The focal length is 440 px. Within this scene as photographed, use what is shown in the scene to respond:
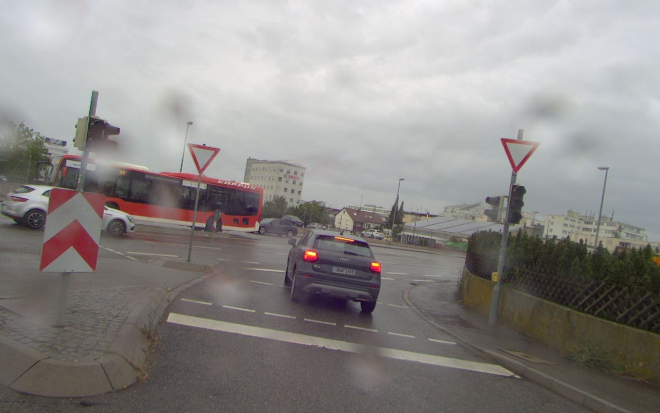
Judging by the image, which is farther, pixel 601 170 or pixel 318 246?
pixel 601 170

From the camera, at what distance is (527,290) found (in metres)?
10.5

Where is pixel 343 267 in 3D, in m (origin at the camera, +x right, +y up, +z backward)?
(0.24, -1.15, -8.71)

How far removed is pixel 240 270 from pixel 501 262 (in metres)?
6.85

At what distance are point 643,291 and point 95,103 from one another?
32.0 feet

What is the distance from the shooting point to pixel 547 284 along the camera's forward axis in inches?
358

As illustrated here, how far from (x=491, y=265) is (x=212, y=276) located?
23.8 ft

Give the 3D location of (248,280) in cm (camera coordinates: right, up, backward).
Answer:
(-198, -173, -1064)

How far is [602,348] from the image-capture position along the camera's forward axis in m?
7.38

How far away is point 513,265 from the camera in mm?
10648

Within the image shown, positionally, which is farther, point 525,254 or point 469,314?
point 469,314

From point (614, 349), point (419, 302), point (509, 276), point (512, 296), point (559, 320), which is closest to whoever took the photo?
point (614, 349)

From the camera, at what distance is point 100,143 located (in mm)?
8012

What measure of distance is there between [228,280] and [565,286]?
696 centimetres

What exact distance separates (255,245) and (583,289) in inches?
670

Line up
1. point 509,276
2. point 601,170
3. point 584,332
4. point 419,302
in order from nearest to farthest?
point 584,332 → point 509,276 → point 419,302 → point 601,170

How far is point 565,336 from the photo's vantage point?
318 inches

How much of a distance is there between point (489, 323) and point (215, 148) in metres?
7.76

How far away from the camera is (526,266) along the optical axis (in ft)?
34.1

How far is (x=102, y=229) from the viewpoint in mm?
4275

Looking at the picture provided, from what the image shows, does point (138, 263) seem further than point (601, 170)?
No

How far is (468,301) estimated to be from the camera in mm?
12685

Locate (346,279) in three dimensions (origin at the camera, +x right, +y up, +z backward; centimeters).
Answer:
(32, -137, -866)
